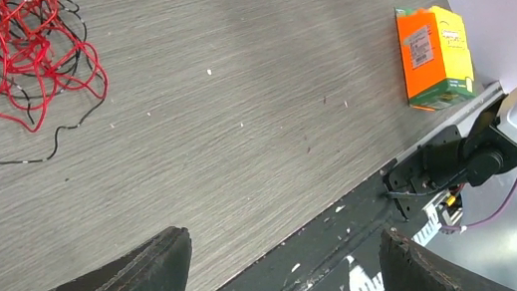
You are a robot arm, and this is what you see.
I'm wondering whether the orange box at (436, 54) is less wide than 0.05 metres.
no
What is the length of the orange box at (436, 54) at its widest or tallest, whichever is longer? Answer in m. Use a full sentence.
Lengthwise, the orange box at (436, 54) comes in at around 0.142 metres.
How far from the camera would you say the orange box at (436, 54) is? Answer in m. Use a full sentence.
Relative to the camera, the orange box at (436, 54) sits at a depth of 0.534 metres.
